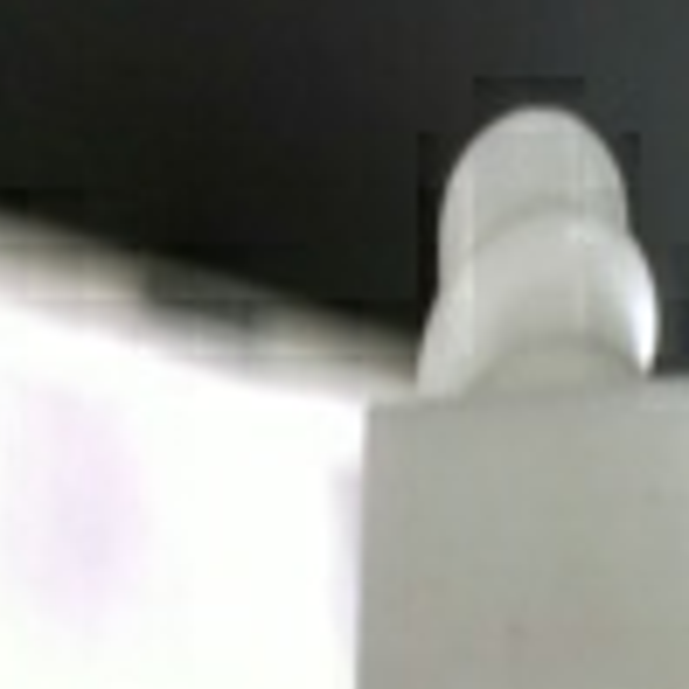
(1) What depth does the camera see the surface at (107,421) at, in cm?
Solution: Around 22.6 centimeters.
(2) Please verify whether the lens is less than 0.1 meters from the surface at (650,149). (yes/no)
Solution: No.
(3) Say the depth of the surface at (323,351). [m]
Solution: Around 0.220 meters.
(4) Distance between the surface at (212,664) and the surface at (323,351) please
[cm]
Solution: Around 4.3 centimeters.
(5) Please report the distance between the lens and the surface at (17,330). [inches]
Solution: Around 8.8 inches.
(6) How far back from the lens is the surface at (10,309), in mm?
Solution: Around 224 millimeters.
